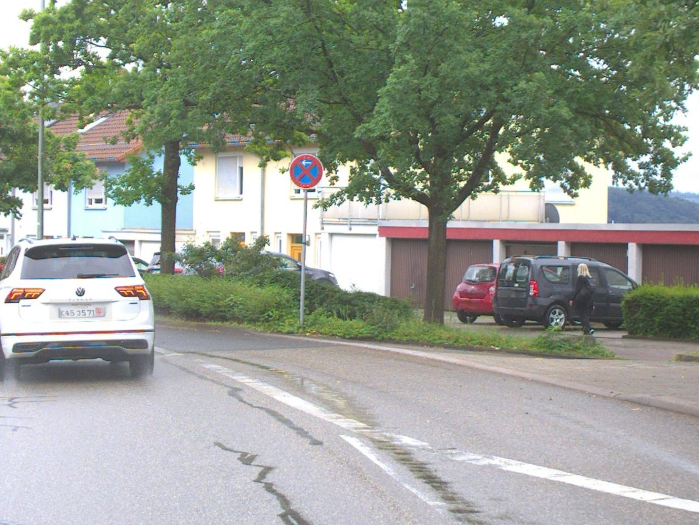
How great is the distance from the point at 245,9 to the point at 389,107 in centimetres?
398

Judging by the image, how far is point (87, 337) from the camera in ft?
69.2

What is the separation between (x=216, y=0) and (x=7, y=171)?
70.5 ft

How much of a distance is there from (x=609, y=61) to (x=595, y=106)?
77 cm

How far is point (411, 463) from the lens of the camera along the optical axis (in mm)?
13744

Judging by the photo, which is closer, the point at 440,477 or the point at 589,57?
the point at 440,477

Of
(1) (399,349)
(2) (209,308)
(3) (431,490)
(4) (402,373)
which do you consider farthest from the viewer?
(2) (209,308)

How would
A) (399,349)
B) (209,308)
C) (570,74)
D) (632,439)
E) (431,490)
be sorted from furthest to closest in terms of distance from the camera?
(209,308)
(570,74)
(399,349)
(632,439)
(431,490)

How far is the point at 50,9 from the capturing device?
152 feet

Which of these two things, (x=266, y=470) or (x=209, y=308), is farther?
(x=209, y=308)

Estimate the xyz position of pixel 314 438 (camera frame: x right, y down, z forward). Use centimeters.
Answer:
(-28, 140, 1545)

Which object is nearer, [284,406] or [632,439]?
[632,439]

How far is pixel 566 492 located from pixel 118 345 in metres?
9.91

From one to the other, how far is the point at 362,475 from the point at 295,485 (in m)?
0.64

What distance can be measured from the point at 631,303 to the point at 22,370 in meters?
24.9

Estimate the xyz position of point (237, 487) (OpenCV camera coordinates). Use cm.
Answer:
(-72, 145, 1244)

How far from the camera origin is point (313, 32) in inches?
1327

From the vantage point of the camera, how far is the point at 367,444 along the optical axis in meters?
14.8

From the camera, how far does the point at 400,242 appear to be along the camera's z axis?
56767mm

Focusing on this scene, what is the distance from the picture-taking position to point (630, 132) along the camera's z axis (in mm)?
37930

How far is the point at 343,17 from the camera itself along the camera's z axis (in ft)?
121

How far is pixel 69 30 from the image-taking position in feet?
139

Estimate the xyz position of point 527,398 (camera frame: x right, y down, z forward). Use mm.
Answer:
(1734, 1319, 18872)
